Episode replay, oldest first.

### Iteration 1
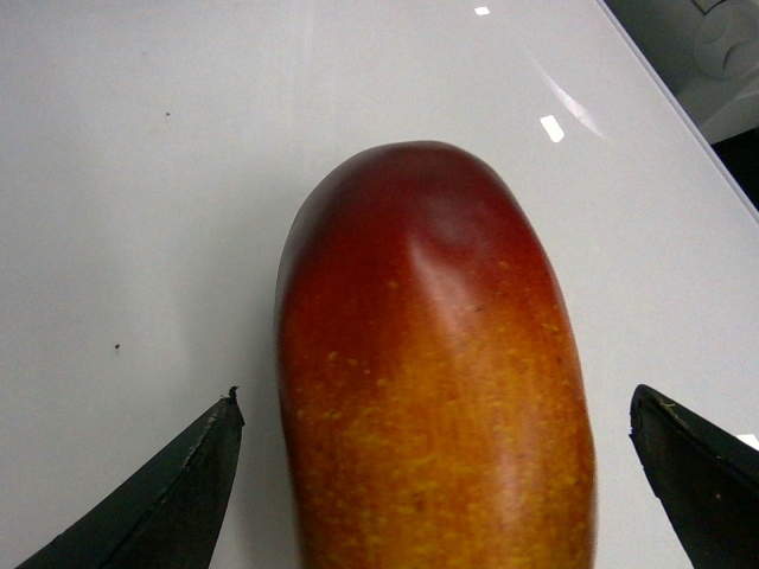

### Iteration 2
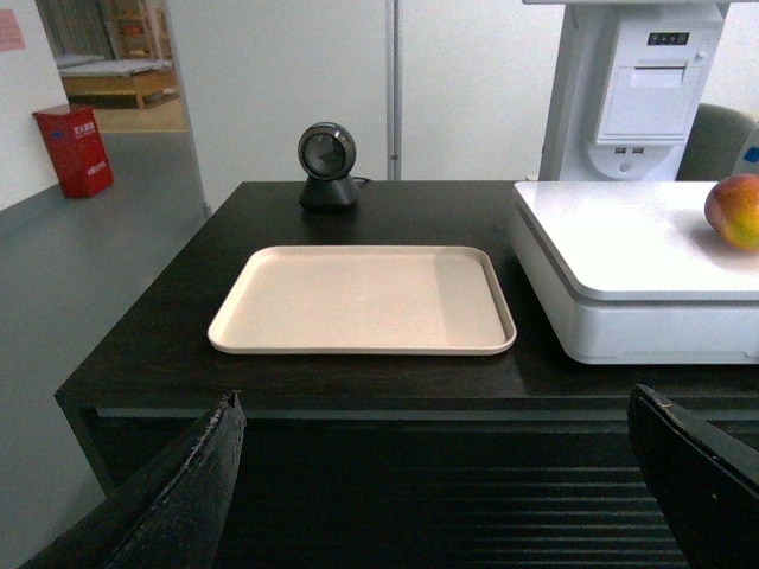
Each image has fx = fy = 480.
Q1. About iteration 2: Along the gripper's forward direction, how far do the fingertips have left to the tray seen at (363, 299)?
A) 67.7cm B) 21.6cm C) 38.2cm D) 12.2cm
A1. C

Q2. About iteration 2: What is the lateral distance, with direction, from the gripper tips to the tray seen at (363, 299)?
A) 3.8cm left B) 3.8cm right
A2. A

